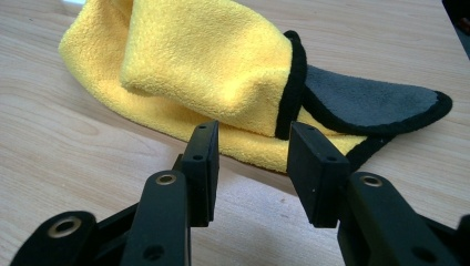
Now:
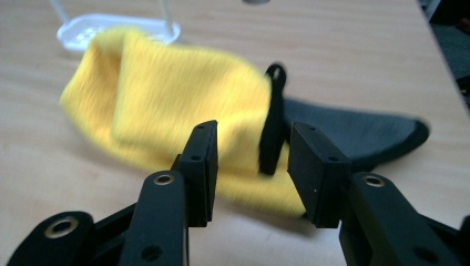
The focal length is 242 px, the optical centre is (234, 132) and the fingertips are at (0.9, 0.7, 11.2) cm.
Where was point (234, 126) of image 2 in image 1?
[254, 81]
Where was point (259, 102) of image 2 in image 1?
[281, 59]
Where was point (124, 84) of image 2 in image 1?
[136, 26]
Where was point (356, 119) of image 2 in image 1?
[376, 87]
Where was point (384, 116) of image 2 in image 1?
[405, 87]
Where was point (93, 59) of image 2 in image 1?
[97, 5]
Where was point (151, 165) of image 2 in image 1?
[158, 121]
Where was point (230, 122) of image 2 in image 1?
[249, 77]
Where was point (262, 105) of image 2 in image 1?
[283, 63]
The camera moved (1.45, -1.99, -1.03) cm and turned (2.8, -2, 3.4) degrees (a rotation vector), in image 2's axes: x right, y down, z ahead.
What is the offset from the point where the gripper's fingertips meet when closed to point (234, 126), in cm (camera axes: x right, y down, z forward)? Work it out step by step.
Match in image 1: (254, 81)
Lens distortion: small
With the camera's turn undone = (254, 81) rotated by (-2.8, 2, -3.4) degrees = (260, 92)
Disparity in y = 92 - 126 = -34 px
Pixels from centre = 92 - 132 = -40 px
Depth = (focal length × move down - pixels from centre × move ahead) / disparity = (242 × (-1.99) - (-40) × (-1.03)) / (-34) = (-481.58 - 41.2) / (-34) = -522.78 / (-34) = 15.4 cm
Right of the camera = (x - centre x) × depth / focal length = (234 - 234) × 15.4 / 242 = 0.0 cm
Down from the camera = (y - centre y) × depth / focal length = (126 - 132) × 15.4 / 242 = -0.4 cm
Offset = (right, down, depth) - fingertips = (0.0, -0.4, 15.4) - (0.9, 0.7, 11.2) = (-0.9, -1.1, 4.2) cm
Between the fingers? no
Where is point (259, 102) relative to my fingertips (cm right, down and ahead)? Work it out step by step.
Match in image 1: (281, 59)
Lens distortion: small
With the camera's turn undone = (281, 59) rotated by (-2.8, 2, -3.4) degrees = (285, 68)
Disparity in y = 68 - 102 = -34 px
Pixels from centre = 68 - 132 = -64 px
Depth = (focal length × move down - pixels from centre × move ahead) / disparity = (242 × (-1.99) - (-64) × (-1.03)) / (-34) = (-481.58 - 65.92) / (-34) = -547.5 / (-34) = 16.1 cm
Right of the camera = (x - centre x) × depth / focal length = (259 - 234) × 16.1 / 242 = 1.7 cm
Down from the camera = (y - centre y) × depth / focal length = (102 - 132) × 16.1 / 242 = -2.0 cm
Offset = (right, down, depth) - fingertips = (1.7, -2.0, 16.1) - (0.9, 0.7, 11.2) = (0.8, -2.7, 4.9) cm
Between the fingers? no
